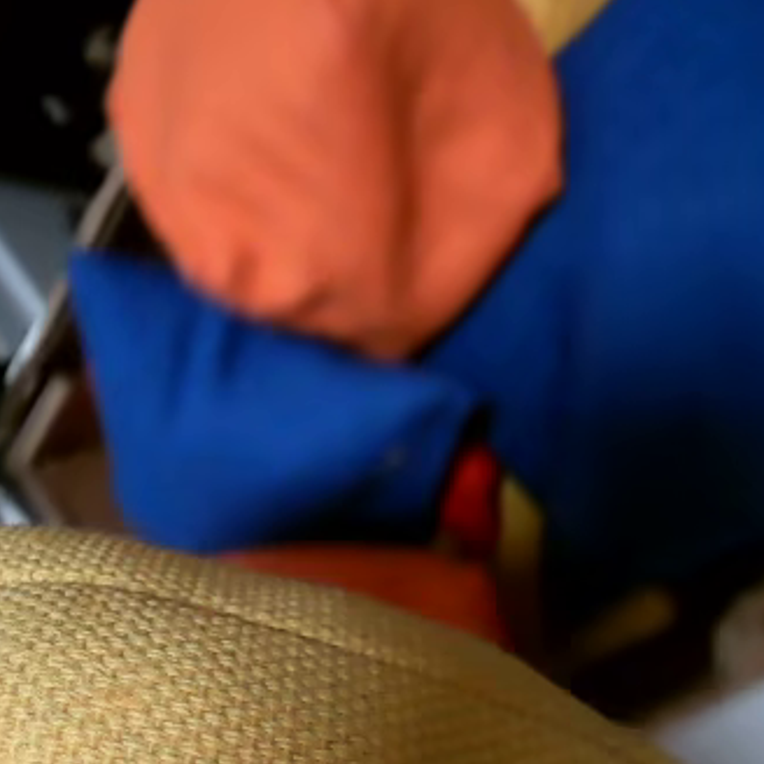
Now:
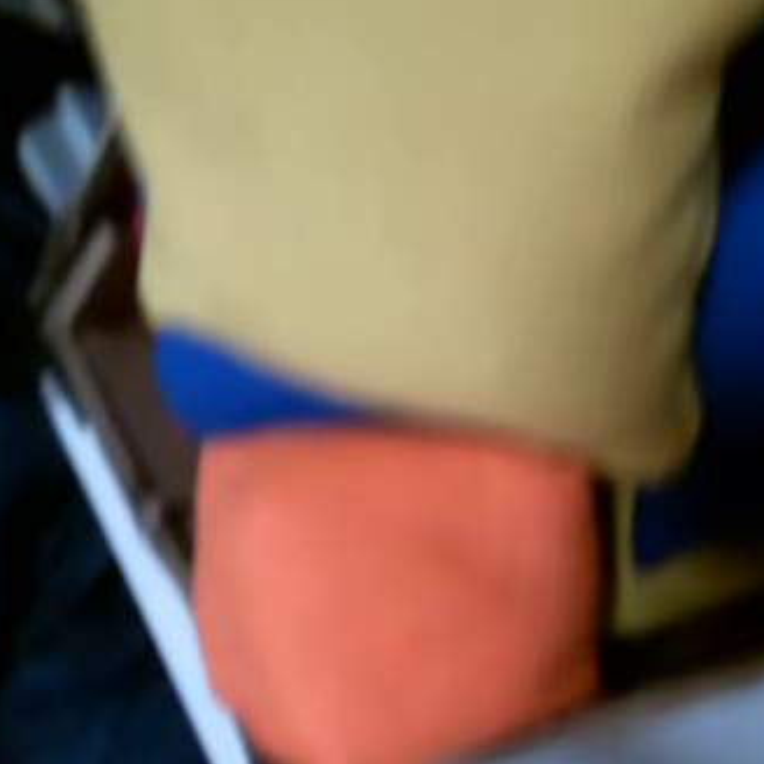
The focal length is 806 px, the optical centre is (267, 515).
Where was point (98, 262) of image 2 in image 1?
[54, 407]
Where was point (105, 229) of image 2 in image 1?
[59, 380]
